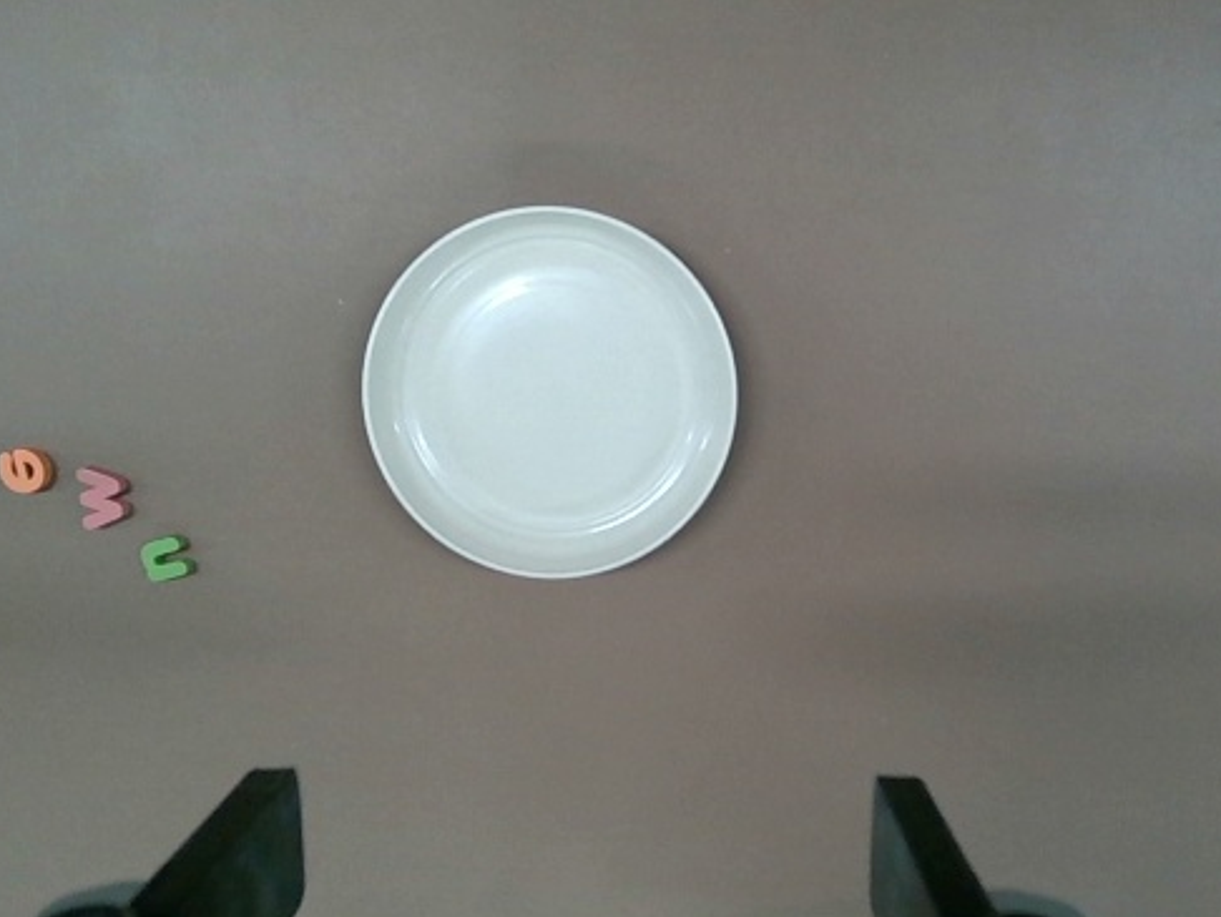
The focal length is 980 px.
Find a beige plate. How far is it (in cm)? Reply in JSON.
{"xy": [548, 393], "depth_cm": 53.6}
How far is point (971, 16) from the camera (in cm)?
50.6
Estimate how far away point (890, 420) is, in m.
0.543
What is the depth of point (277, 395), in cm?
54.4
